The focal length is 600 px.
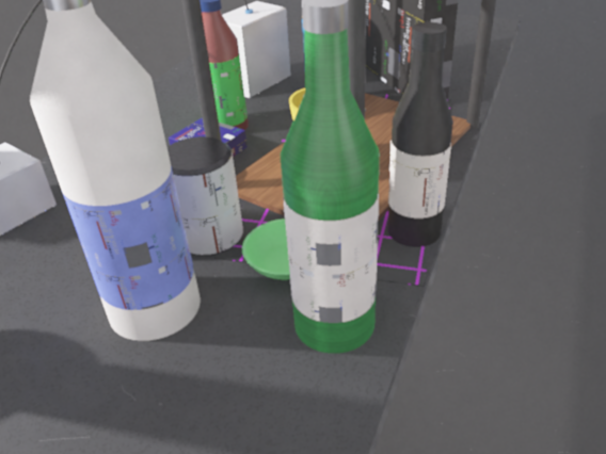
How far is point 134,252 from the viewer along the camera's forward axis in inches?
19.72

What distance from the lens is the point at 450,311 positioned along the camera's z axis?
1584 mm

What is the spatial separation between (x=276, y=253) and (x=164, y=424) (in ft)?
0.722

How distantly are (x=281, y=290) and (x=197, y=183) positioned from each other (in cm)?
13.5

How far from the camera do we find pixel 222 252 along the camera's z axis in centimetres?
65.6

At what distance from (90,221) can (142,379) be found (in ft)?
0.487

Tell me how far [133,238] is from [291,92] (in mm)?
547

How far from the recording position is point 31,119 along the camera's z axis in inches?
102.64

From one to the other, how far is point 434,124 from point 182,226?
0.252m

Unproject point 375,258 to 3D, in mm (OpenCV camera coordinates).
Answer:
(61, 27, 501)

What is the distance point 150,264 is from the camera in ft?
1.688

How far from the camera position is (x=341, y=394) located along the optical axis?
1.649ft

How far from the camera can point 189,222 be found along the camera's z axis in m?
0.624

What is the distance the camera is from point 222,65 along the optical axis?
803 millimetres

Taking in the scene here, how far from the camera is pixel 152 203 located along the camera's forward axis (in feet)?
1.595

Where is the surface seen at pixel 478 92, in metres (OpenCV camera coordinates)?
(0.242, -0.186, 0.812)

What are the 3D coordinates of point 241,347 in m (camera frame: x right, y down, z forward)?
(-0.056, 0.111, 0.550)
